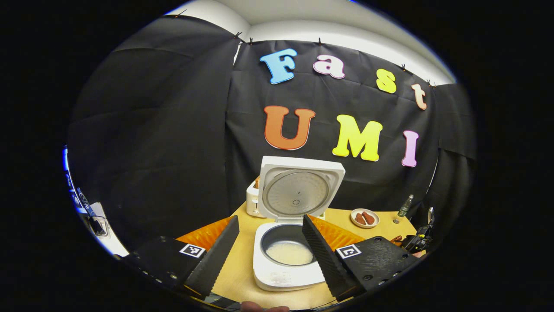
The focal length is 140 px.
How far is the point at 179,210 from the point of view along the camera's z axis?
1.974 ft

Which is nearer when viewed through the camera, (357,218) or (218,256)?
(218,256)

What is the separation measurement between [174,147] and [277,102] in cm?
65.8

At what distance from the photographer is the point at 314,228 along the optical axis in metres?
0.112

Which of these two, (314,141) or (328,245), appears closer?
(328,245)

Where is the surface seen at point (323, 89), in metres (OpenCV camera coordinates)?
(0.296, -0.486, 0.733)

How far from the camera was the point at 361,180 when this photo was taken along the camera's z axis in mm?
758

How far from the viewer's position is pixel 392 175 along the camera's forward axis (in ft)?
2.243

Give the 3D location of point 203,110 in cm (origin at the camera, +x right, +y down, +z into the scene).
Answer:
(-40.5, -29.5, 64.7)

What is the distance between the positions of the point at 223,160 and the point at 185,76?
2.109 ft

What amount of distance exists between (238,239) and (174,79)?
2.870 feet

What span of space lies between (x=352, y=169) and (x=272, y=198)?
63.0 centimetres

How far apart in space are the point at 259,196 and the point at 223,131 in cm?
61.7

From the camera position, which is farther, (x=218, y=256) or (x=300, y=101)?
(x=300, y=101)

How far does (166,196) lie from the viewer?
1.742 ft

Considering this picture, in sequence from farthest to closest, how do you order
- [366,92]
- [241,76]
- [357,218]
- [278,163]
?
[241,76] > [366,92] > [357,218] > [278,163]

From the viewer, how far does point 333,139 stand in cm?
78.2

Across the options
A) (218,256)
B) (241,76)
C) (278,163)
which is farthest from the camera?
(241,76)

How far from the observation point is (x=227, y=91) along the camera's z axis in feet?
2.451

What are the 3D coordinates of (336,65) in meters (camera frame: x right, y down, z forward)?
(0.404, -0.701, 0.663)

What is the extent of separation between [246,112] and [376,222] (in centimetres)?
106.5

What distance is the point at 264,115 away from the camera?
810mm

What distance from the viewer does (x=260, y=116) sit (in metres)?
0.813
